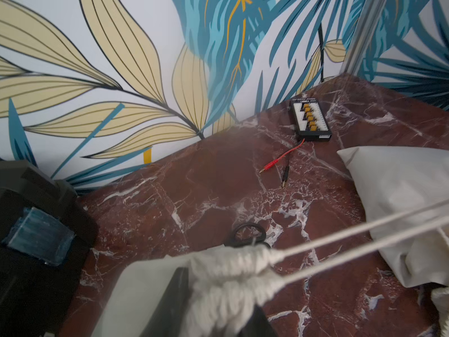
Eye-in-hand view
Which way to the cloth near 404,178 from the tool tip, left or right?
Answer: Right.
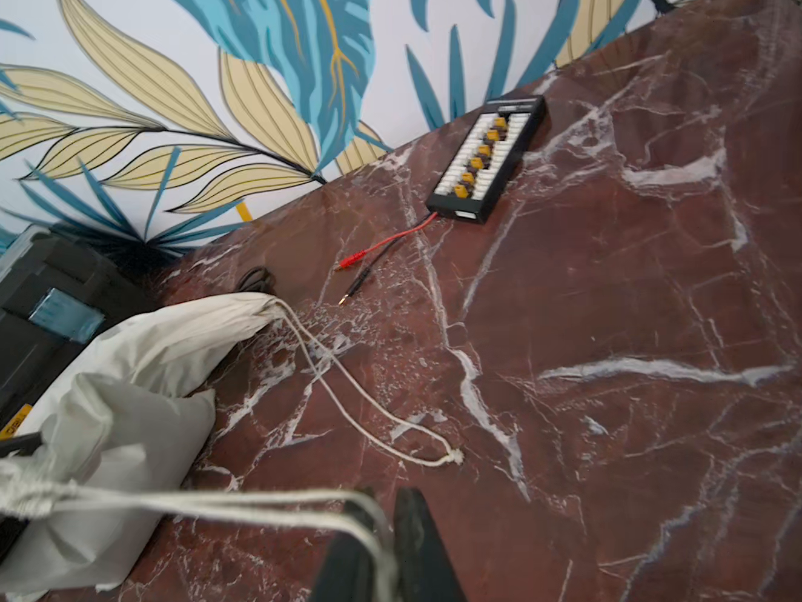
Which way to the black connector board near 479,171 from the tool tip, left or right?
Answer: Right.
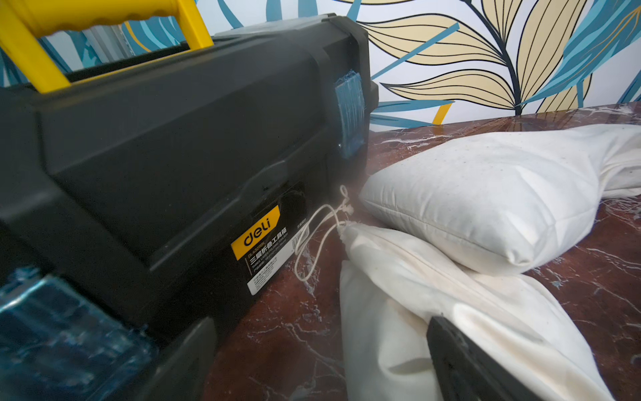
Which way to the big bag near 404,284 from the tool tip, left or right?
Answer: Right.
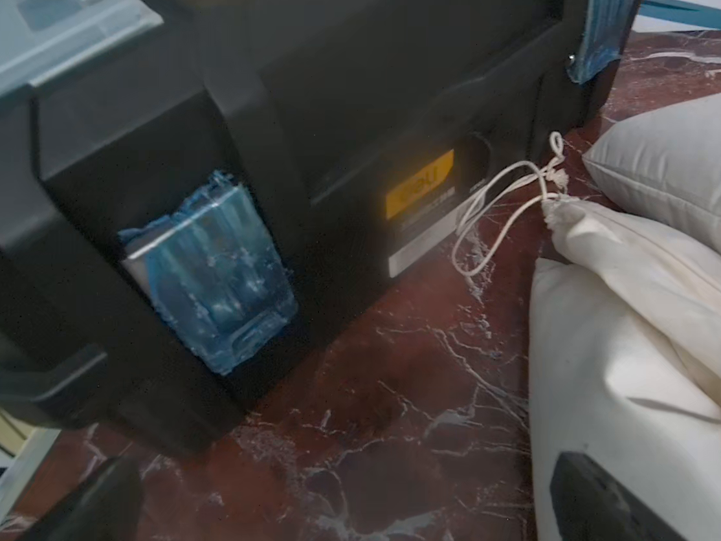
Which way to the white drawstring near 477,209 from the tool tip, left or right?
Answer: Right.
